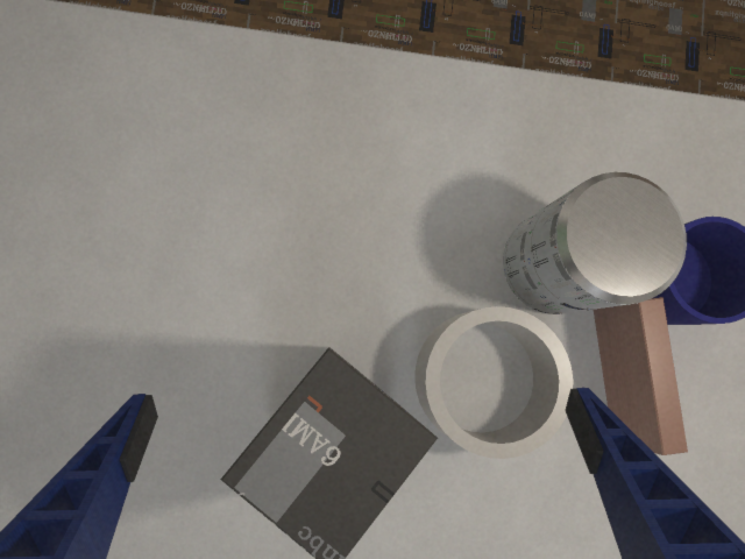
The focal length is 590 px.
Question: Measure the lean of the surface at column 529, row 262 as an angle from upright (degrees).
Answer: 0 deg

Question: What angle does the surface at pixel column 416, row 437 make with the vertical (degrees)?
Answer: 90 deg

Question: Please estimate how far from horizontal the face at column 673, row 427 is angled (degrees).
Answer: 0 deg

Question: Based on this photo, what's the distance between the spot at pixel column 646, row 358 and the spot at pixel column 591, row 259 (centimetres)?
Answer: 8.8 cm

